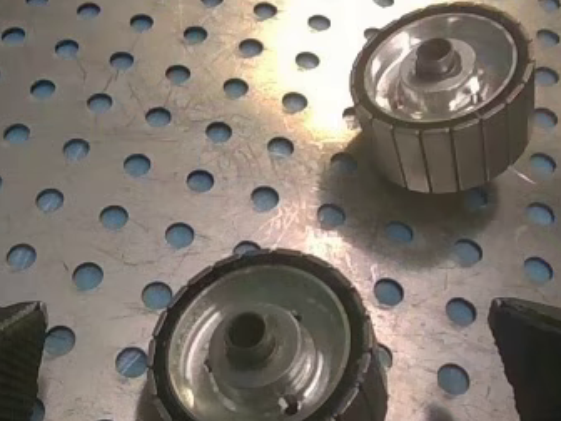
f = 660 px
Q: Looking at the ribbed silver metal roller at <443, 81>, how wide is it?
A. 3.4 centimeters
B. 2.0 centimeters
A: A
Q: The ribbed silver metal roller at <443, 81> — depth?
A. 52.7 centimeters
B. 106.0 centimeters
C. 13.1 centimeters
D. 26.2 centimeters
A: C
